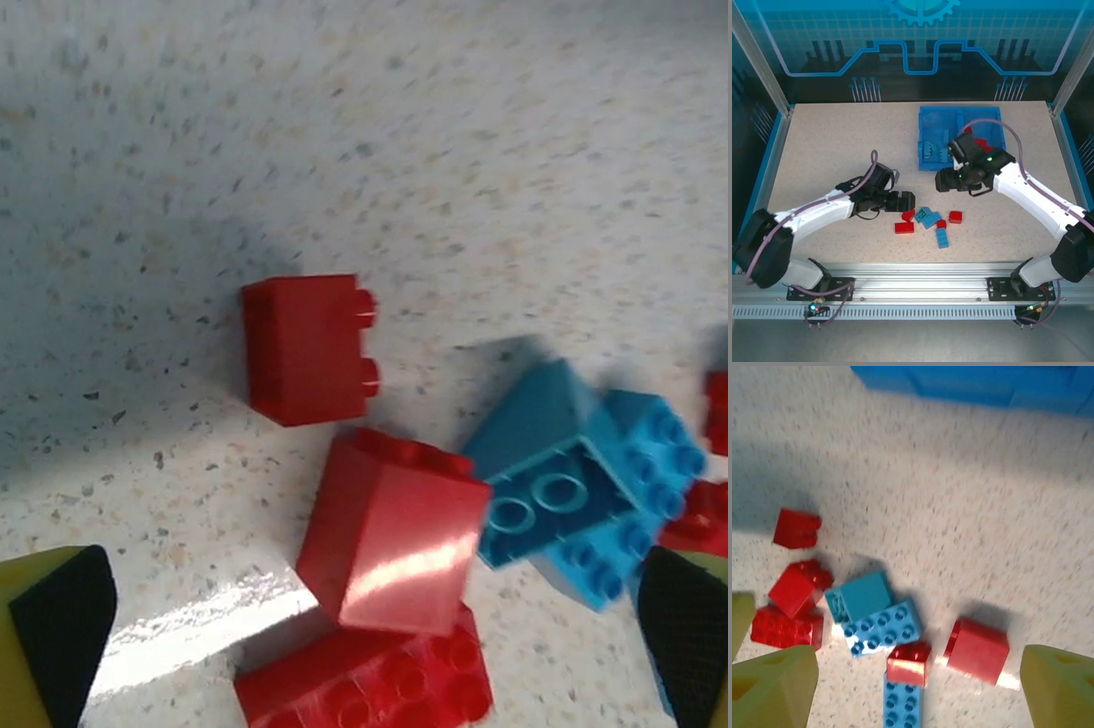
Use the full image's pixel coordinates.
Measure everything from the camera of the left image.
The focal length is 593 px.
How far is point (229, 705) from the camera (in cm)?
15.3
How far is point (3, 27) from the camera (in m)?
0.126
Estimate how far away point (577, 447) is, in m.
0.159
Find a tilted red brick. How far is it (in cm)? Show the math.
Position in the image: (392, 531)
Edge pixels: (366, 627), (420, 442)
Size in pixels = √((420 − 366)² + (627 − 442)²) = 193 px
Physical size ≈ 4.4 cm
Distance = focal length × physical size / size in pixels = 593 × 4.4 / 193 = 13.5 cm
